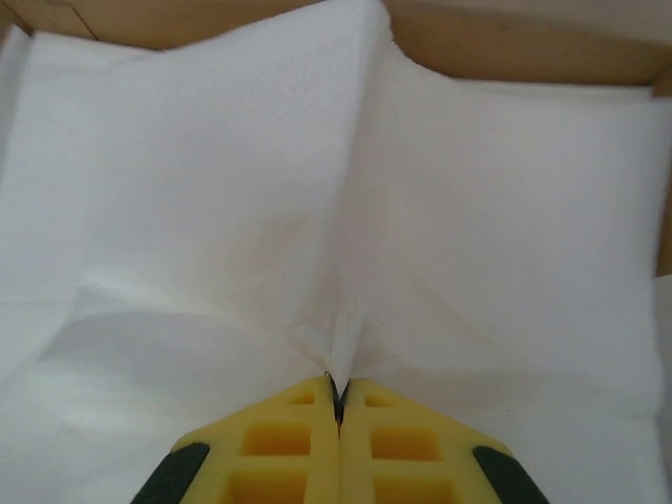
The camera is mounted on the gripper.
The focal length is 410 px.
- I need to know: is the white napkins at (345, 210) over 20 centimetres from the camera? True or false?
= False.
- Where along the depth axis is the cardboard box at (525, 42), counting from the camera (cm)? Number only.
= 12.7
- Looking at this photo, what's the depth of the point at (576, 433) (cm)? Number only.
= 10.5
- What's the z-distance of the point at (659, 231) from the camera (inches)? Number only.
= 4.6
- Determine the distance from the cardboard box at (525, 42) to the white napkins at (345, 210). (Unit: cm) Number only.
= 7.8
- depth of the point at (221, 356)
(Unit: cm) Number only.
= 11.1
